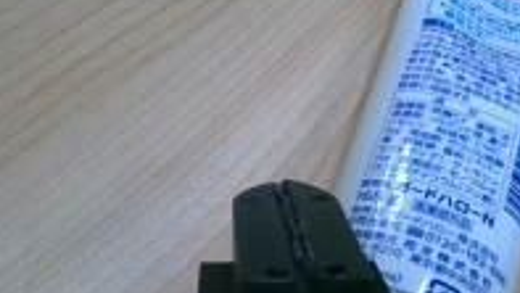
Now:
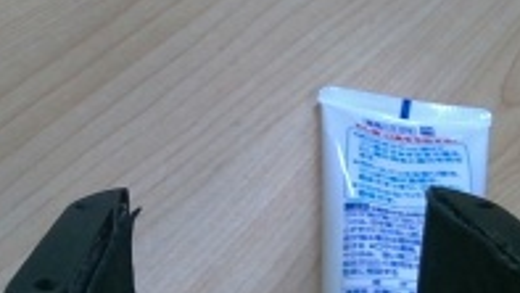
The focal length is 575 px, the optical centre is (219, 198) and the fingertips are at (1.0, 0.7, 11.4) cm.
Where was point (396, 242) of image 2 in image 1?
[476, 70]
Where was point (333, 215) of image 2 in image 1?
[409, 21]
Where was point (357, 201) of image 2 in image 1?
[441, 19]
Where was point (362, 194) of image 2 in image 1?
[449, 15]
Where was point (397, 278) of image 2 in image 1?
[467, 104]
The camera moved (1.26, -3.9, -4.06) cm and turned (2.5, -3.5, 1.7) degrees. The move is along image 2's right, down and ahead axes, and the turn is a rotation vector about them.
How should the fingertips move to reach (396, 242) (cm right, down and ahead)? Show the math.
Same point in image 1: (476, 70)
Lens distortion: small
With the camera's turn undone = (476, 70) rotated by (-2.5, 3.5, -1.7) degrees = (513, 85)
Shift in y = 85 - 242 = -157 px
Pixels from centre = 85 - 198 = -113 px
Depth = (focal length · move down - pixels from centre · move ahead) / shift = (575 · (-3.9) - (-113) · (-4.06)) / (-157) = (-2242.5 - 458.78) / (-157) = -2701.28 / (-157) = 17.2 cm
Right of the camera = (x - centre x) · depth / focal length = (396 - 219) · 17.2 / 575 = 5.3 cm
Down from the camera = (y - centre y) · depth / focal length = (242 - 198) · 17.2 / 575 = 1.3 cm
From the fingertips = (right, down, depth) - fingertips = (5.3, 1.3, 17.2) - (1.0, 0.7, 11.4) = (4.3, 0.6, 5.8) cm
Would the fingertips close on that exact spot? no
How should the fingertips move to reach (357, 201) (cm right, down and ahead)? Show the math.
Same point in image 1: (441, 19)
Lens distortion: small
With the camera's turn undone = (441, 19) rotated by (-2.5, 3.5, -1.7) degrees = (474, 35)
Shift in y = 35 - 201 = -166 px
Pixels from centre = 35 - 198 = -163 px
Depth = (focal length · move down - pixels from centre · move ahead) / shift = (575 · (-3.9) - (-163) · (-4.06)) / (-166) = (-2242.5 - 661.78) / (-166) = -2904.28 / (-166) = 17.5 cm
Right of the camera = (x - centre x) · depth / focal length = (357 - 219) · 17.5 / 575 = 4.2 cm
Down from the camera = (y - centre y) · depth / focal length = (201 - 198) · 17.5 / 575 = 0.1 cm
From the fingertips = (right, down, depth) - fingertips = (4.2, 0.1, 17.5) - (1.0, 0.7, 11.4) = (3.2, -0.6, 6.1) cm
Would the fingertips close on that exact spot? no
